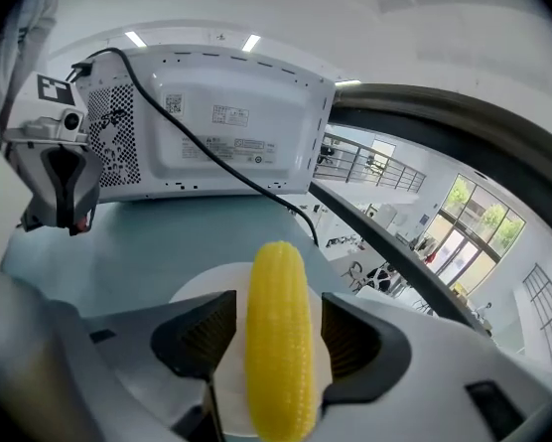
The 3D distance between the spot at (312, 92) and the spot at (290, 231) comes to 250 mm.
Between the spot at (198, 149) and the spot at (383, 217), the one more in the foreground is the spot at (198, 149).
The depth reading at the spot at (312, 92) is 204 mm.
